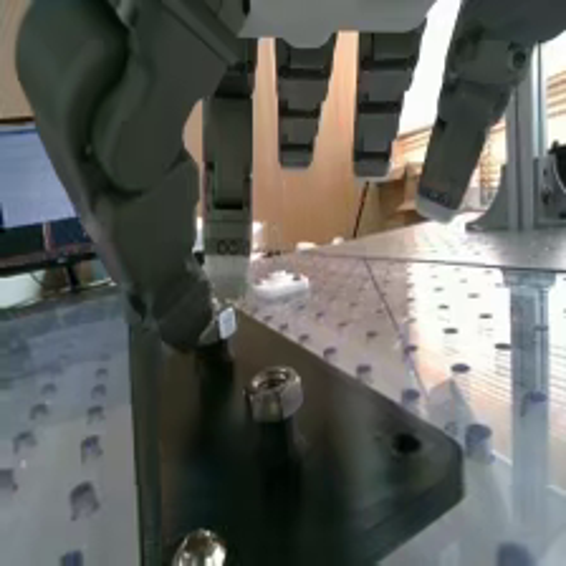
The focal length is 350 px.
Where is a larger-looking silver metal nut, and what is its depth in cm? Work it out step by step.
Location: (276, 392)
Edges: (248, 394), (301, 394)
Size in pixels = 301 - 248 = 53 px
Physical size: about 1.3 cm
Distance = focal length * physical size / size in pixels = 350 * 1.3 / 53 = 8.6 cm
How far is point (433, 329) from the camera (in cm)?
16.6
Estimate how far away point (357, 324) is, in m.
0.190
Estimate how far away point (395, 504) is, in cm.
6.8
